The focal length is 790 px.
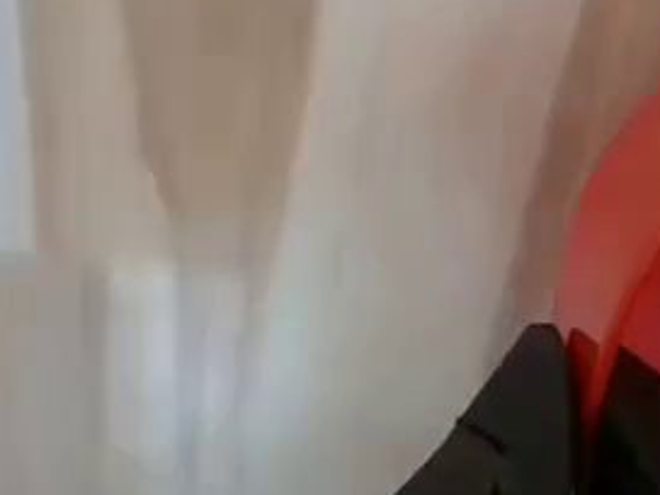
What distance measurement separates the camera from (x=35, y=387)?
12.6cm

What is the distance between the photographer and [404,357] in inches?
5.42

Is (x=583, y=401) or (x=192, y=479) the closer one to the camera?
(x=583, y=401)

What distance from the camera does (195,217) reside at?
12.0cm

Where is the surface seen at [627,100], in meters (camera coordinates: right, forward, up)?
(0.050, 0.125, 0.025)

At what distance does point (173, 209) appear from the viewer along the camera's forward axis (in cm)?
11.9

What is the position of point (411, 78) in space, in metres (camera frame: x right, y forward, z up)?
(0.012, 0.118, 0.025)

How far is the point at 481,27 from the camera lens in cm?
11.7

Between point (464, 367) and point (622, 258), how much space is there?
0.194 ft

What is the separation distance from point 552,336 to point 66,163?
0.068 m

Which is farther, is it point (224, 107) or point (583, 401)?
point (224, 107)

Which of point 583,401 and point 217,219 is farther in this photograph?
point 217,219

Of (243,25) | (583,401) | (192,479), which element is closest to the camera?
(583,401)

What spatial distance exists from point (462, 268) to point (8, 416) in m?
0.071

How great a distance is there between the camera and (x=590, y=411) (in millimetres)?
82

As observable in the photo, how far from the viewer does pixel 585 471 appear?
8.4 centimetres

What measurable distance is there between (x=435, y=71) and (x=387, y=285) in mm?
36

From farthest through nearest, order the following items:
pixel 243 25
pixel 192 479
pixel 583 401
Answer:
pixel 192 479 > pixel 243 25 > pixel 583 401

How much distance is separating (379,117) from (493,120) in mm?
19

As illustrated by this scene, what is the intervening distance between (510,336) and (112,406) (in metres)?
0.066

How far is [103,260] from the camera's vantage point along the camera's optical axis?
0.395 feet

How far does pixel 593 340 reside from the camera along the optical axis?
8.5 cm

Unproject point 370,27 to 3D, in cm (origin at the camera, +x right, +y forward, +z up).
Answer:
(0.6, 11.4, 3.2)
